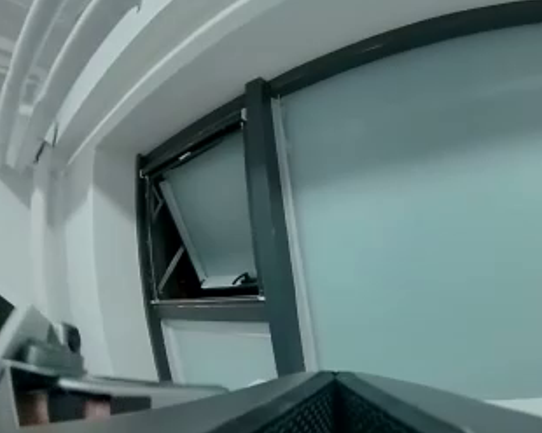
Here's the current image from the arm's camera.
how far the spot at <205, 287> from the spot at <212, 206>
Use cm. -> 43.8
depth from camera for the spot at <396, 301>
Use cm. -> 70.6
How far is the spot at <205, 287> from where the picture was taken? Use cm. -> 139.3
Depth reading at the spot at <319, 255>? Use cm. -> 87.2
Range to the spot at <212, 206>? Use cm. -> 128.3
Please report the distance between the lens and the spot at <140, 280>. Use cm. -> 133.4
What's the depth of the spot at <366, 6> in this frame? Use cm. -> 63.5
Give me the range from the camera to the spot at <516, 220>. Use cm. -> 52.2
